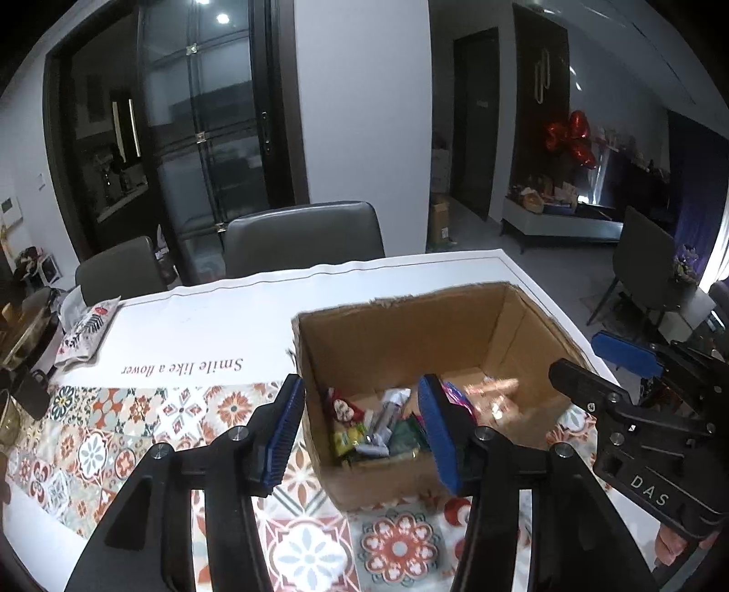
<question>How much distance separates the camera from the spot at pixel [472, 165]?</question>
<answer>266.7 cm</answer>
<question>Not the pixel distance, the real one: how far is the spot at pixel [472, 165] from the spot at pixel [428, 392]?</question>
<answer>328.1 cm</answer>
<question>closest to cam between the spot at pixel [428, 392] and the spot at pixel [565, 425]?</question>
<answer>the spot at pixel [428, 392]</answer>
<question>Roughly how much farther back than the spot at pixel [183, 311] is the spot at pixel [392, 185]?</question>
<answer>74.9 cm</answer>
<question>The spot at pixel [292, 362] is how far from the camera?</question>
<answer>40.1 cm</answer>
